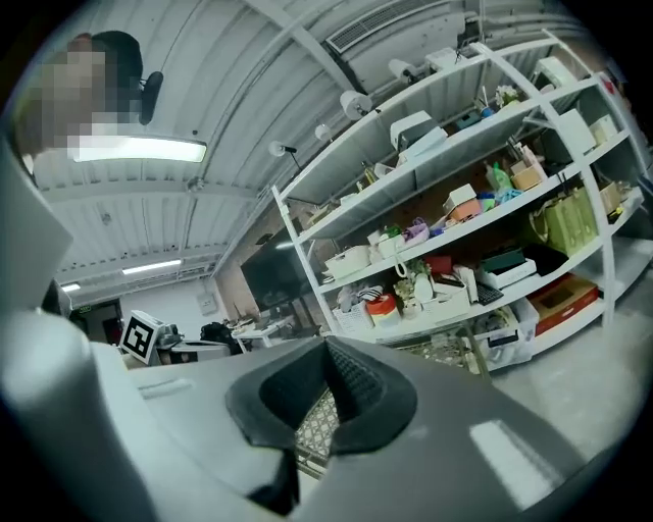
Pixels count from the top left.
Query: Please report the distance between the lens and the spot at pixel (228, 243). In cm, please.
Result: 338.1 cm
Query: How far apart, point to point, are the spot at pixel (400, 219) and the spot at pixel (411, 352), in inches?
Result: 43.6 in
